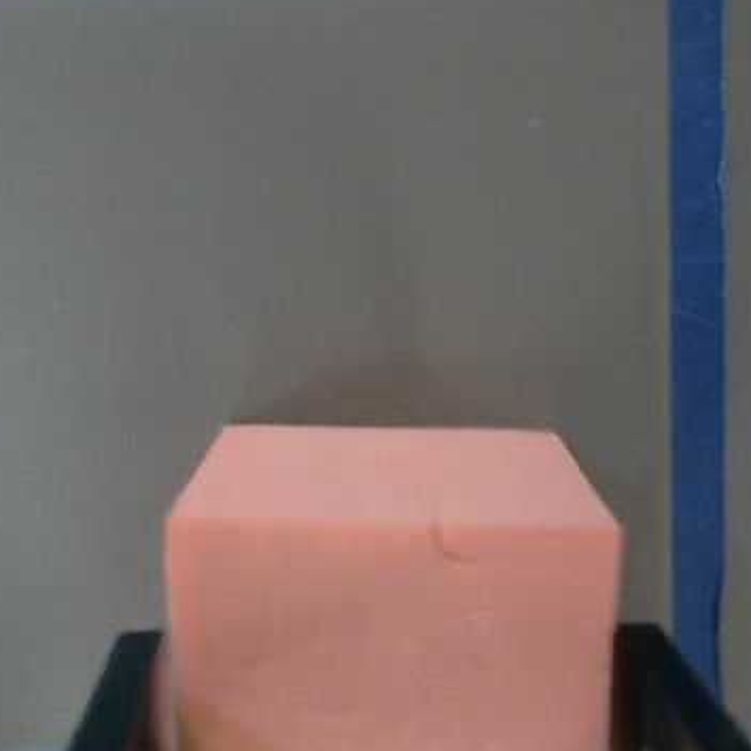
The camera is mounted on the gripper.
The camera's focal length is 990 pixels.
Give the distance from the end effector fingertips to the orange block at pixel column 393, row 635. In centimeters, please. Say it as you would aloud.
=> four centimetres
